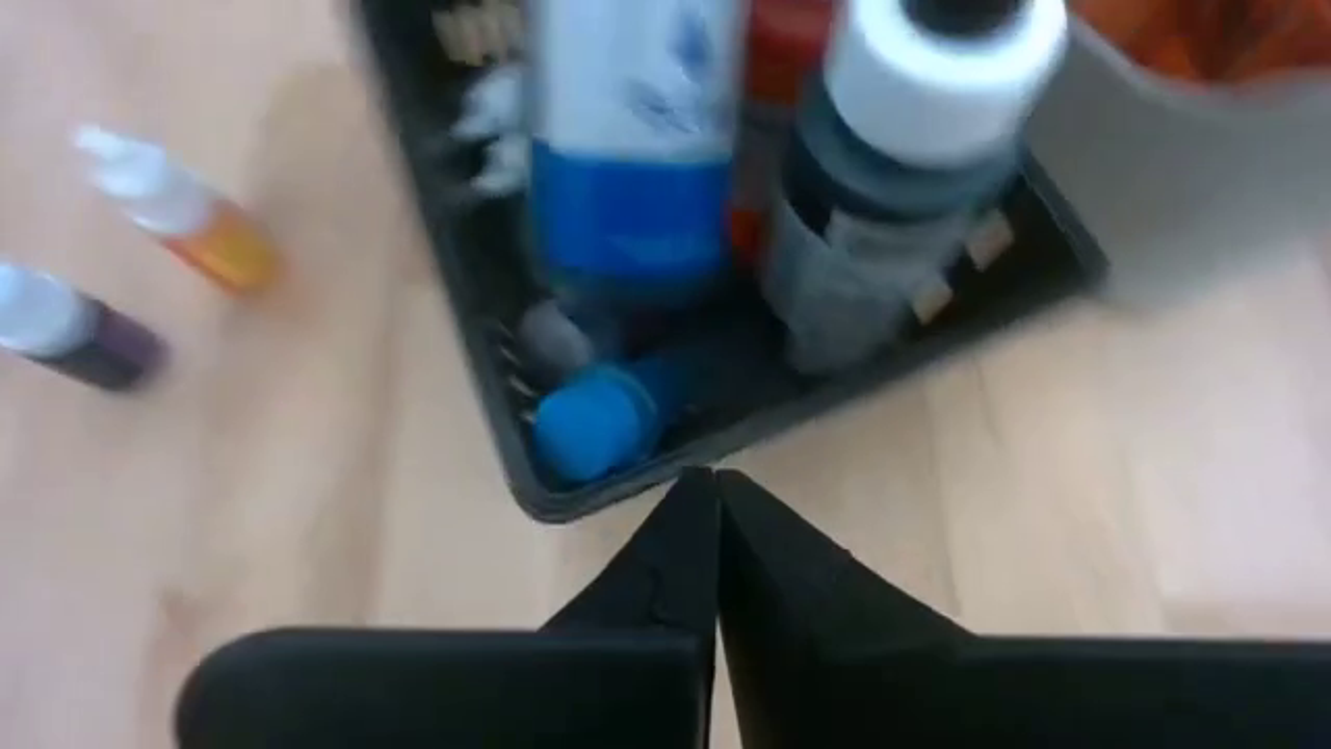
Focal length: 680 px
If the robot was trying to centre the white cap at 930,92, did its aim overshoot to the left? Return JSON.
Answer: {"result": "yes"}
If the photo were rotated 180 degrees, which side of the bottle at 177,209 would the white cap at 930,92 be on, left or right? Return JSON.
Answer: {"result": "left"}
Were the photo reflected across its vertical midline, where would the bottle at 177,209 end up, left or right? Return JSON.
Answer: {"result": "right"}
If depth is the z coordinate along the optical axis, pointing away from the lens, is the depth of the white cap at 930,92 higher than that of the bottle at 177,209? Return JSON.
Answer: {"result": "no"}
